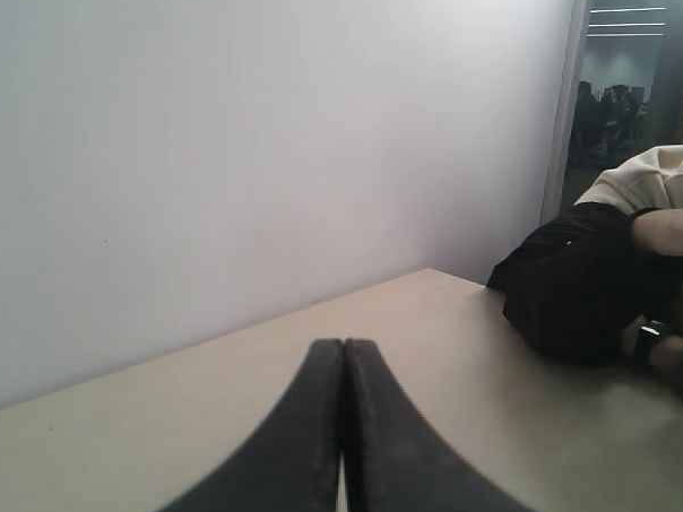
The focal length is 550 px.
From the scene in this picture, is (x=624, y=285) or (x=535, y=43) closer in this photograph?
(x=624, y=285)

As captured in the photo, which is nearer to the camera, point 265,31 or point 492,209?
point 265,31

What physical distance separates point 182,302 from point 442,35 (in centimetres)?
59.4

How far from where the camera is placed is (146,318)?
27.86 inches

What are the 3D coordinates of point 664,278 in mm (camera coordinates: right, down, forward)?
(342, 24, 597)

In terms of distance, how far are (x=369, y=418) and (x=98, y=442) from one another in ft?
1.843

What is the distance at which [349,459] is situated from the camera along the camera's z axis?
0.101 meters

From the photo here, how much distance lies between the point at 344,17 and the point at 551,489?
62.1 centimetres

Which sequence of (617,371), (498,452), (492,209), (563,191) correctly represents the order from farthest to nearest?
(563,191), (492,209), (617,371), (498,452)

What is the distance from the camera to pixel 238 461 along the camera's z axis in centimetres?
7.3

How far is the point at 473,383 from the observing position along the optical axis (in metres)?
0.684

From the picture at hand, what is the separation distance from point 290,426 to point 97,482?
1.675 feet

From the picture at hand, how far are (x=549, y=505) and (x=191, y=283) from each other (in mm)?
481

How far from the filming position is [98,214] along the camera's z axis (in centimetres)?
61.9

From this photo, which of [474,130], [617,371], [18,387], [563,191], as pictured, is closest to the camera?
[18,387]

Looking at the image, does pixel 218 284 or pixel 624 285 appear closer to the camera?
pixel 624 285

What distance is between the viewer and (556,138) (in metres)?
1.250

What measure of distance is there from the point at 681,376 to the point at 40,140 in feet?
2.326

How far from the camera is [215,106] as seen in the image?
671 mm

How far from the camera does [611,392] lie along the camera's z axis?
675 millimetres

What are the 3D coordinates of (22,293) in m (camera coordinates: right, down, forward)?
(-0.334, 0.039, 0.591)

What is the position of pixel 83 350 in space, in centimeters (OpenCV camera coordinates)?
(-30.2, 11.1, 66.4)

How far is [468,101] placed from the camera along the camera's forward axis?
3.344 ft
